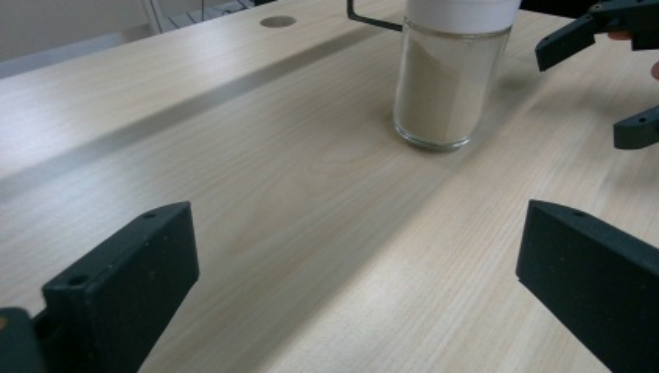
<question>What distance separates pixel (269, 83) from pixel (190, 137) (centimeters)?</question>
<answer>I'd say 12.6 cm.</answer>
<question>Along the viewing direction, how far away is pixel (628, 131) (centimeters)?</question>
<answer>Depth: 25.3 cm.</answer>
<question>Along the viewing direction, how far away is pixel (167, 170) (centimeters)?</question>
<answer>Approximately 27.8 cm.</answer>
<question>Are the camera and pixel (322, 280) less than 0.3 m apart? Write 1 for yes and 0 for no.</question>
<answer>1</answer>
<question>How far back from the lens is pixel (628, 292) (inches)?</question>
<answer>It's roughly 2.5 in from the lens.</answer>
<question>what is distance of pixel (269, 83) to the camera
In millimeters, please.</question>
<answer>394 mm, roughly.</answer>
